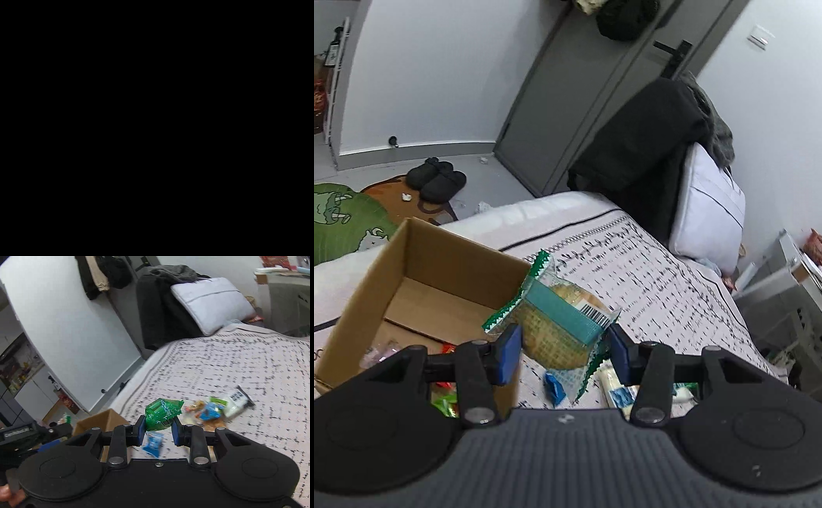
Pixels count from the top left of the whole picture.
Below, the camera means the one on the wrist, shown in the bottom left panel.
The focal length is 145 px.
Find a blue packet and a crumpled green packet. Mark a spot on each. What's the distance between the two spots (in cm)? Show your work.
Blue packet: at (153, 443), depth ≈ 29.6 cm
Crumpled green packet: at (163, 411), depth ≈ 13.3 cm
Gap in the image plane ≈ 10.5 cm
Depth gap = 29.6 - 13.3 = 16.3 cm
Total distance = sqrt(gap in the image plane^2 + depth gap^2) = sqrt(10.5^2 + 16.3^2) = 19.4 cm
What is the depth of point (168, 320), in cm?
58.6
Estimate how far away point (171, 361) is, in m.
0.536
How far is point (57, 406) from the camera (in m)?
1.988
